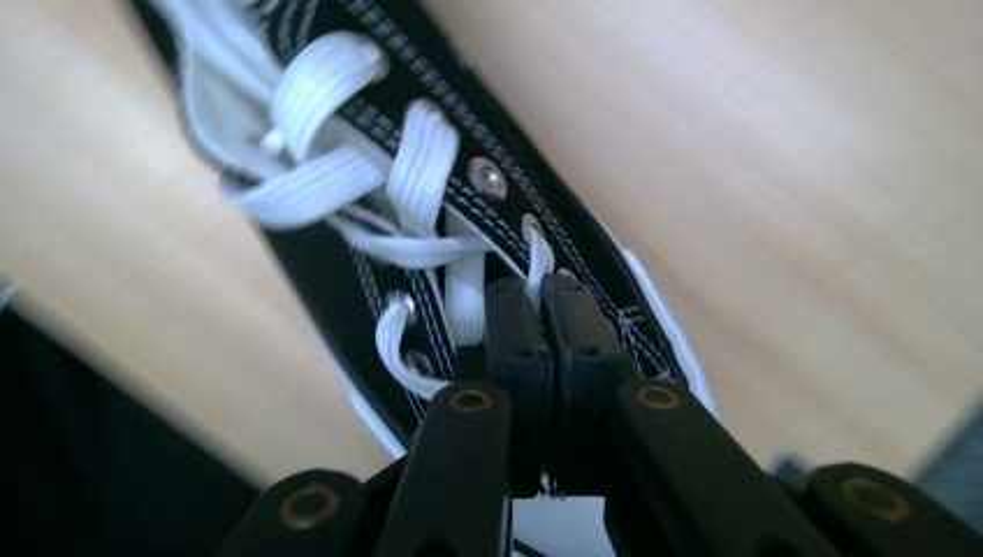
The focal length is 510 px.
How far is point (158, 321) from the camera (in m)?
0.17
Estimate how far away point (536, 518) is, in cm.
17.7
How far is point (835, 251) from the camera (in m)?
0.18
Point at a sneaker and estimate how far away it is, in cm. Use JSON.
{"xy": [399, 191], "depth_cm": 11.7}
